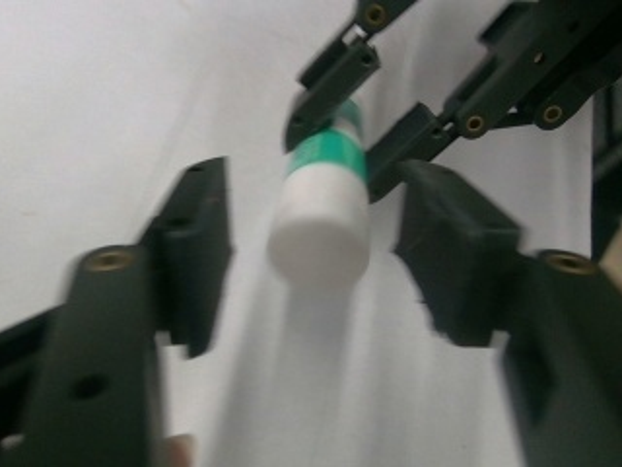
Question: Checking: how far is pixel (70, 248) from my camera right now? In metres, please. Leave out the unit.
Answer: 0.165

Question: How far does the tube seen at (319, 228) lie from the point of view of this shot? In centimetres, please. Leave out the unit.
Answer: 10.0

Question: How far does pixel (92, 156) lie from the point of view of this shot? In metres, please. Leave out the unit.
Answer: 0.179

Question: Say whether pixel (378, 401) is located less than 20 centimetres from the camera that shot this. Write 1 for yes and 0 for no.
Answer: 1

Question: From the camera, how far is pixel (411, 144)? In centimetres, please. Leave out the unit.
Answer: 14.6

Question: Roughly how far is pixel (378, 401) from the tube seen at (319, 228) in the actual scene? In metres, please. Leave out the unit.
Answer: 0.099

